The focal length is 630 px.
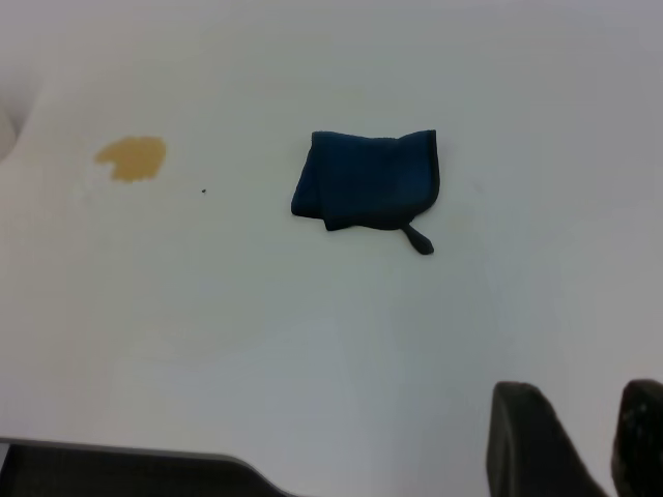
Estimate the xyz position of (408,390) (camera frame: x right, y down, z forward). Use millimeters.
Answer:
(63, 105, 484)

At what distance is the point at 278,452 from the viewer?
466mm

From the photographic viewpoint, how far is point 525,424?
103 mm

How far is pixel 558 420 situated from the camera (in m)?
0.464

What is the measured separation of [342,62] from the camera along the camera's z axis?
2.299 ft

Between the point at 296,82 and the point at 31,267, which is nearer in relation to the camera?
the point at 31,267

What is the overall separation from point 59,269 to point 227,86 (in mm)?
266

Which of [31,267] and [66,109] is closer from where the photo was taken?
[31,267]

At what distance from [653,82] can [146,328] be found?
558 millimetres

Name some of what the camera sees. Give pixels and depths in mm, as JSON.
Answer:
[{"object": "tea stain", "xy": [131, 157], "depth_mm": 638}, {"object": "blue rag", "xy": [368, 178], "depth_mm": 580}]

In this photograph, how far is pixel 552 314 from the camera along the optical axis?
1.683 feet

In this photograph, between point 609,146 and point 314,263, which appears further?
point 609,146

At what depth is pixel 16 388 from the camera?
0.507 m

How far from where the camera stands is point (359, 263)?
55.2 centimetres

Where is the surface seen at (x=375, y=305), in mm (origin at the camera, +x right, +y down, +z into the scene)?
(42, 44, 527)

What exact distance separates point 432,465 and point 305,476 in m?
0.092

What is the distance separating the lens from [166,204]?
0.603 metres

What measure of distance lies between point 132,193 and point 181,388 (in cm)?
21.4
